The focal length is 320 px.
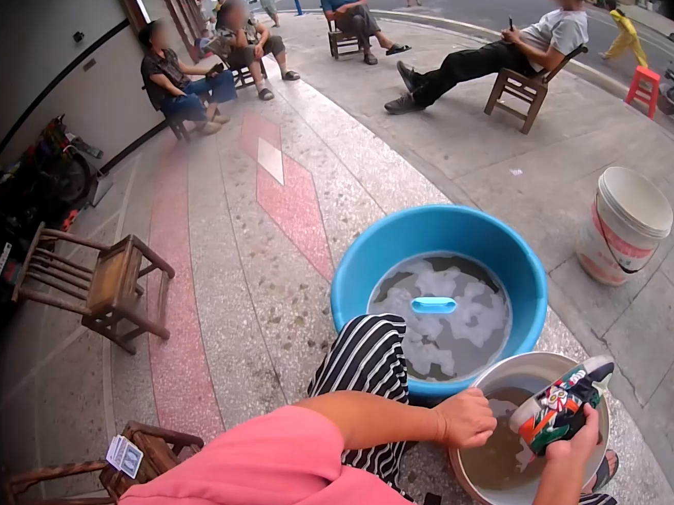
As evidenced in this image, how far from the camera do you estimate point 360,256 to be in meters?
0.854

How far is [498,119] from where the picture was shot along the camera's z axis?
1.627 metres

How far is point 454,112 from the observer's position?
67.62 inches

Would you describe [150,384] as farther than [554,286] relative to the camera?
Yes

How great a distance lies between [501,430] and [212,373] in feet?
2.991

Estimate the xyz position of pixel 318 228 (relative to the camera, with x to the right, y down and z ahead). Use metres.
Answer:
(-0.075, -0.094, 1.259)

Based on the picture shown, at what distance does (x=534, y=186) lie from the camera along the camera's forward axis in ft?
3.866

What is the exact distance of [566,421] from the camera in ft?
1.071

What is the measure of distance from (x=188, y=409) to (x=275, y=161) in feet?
4.210

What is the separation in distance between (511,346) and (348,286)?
0.480 m

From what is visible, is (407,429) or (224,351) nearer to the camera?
(407,429)

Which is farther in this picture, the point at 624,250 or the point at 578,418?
the point at 624,250

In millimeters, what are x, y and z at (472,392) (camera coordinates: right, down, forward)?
(211, 221, 430)

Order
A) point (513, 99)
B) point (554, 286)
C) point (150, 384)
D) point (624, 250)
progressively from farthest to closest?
1. point (513, 99)
2. point (150, 384)
3. point (554, 286)
4. point (624, 250)

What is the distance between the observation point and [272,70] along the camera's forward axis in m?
2.776

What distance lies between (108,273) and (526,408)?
1376mm

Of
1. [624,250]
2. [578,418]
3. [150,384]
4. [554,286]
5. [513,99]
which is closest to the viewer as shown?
[578,418]

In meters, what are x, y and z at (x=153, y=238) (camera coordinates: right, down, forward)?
(-1.058, -0.093, 1.584)

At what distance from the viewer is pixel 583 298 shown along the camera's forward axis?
800 mm

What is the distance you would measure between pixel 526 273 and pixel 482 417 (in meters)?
0.476

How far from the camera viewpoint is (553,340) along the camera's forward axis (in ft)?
2.426

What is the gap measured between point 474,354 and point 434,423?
45.0 centimetres

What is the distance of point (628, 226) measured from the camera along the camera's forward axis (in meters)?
0.628
